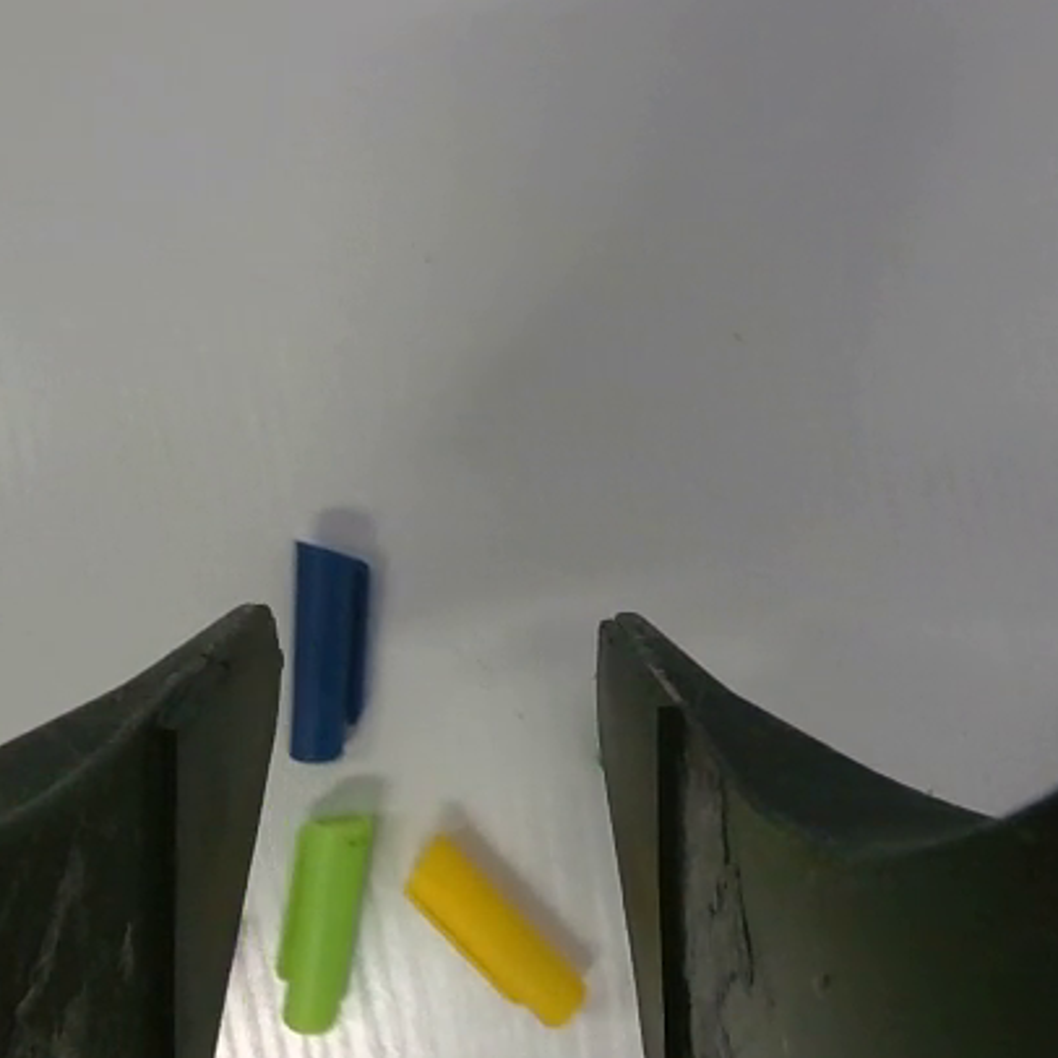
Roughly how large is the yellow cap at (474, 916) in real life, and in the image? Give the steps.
True size ≈ 4.0 cm
Endpoints: (419, 858), (569, 1014)
Apparent size = √((569 - 419)² + (1014 - 858)²) = 216 px
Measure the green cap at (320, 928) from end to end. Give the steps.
True size ≈ 4.3 cm
Endpoints: (304, 1031), (340, 813)
Apparent size = √((340 - 304)² + (1031 - 813)²) = 221 px
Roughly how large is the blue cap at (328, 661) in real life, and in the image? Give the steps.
True size ≈ 4.1 cm
Endpoints: (325, 763), (333, 552)
Apparent size = √((333 - 325)² + (763 - 552)²) = 211 px
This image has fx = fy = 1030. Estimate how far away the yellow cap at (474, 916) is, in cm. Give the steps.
Distance from the camera = focal length · true size / apparent size = 1030 · 4.0 / 216 = 19.1 cm
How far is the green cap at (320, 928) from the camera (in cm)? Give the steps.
Distance from the camera = focal length · true size / apparent size = 1030 · 4.3 / 221 = 20.0 cm
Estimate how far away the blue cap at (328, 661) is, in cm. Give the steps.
Distance from the camera = focal length · true size / apparent size = 1030 · 4.1 / 211 = 20.0 cm
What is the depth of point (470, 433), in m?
0.20
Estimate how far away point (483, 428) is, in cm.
20.0
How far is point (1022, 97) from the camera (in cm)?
19.4
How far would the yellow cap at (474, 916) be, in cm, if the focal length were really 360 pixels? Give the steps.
Distance from the camera = focal length · true size / apparent size = 360 · 4.0 / 216 = 6.7 cm
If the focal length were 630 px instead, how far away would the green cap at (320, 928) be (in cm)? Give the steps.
Distance from the camera = focal length · true size / apparent size = 630 · 4.3 / 221 = 12.3 cm
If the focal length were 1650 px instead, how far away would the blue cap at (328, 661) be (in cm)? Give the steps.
Distance from the camera = focal length · true size / apparent size = 1650 · 4.1 / 211 = 32.1 cm
